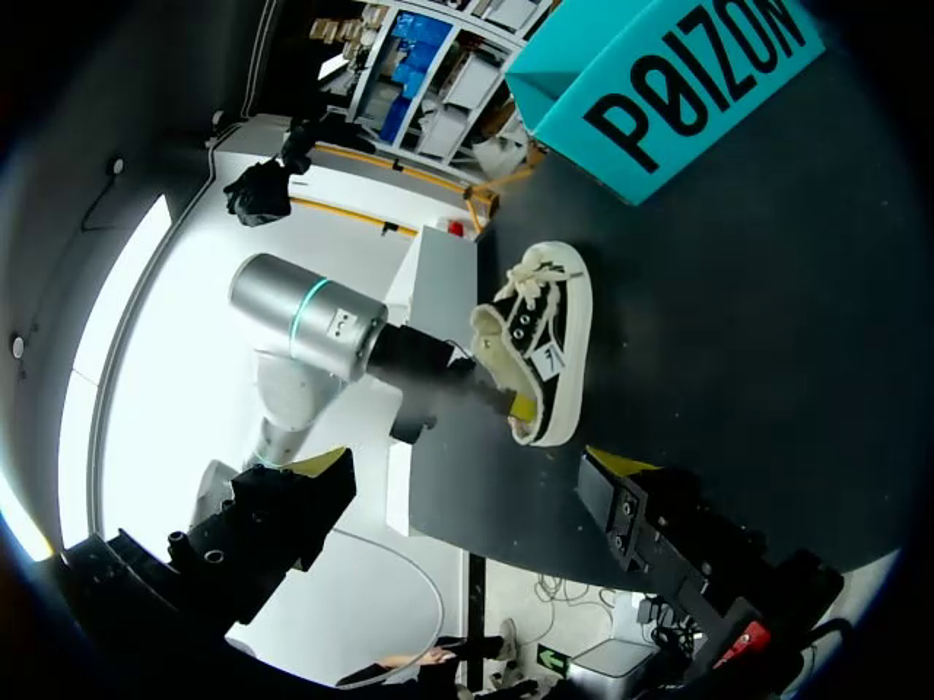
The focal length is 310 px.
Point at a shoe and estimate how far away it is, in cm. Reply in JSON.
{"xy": [533, 331], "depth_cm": 32.3}
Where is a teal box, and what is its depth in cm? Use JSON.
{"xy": [650, 110], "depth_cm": 18.2}
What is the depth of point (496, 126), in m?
1.918
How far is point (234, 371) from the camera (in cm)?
136.6
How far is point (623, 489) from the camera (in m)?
0.071
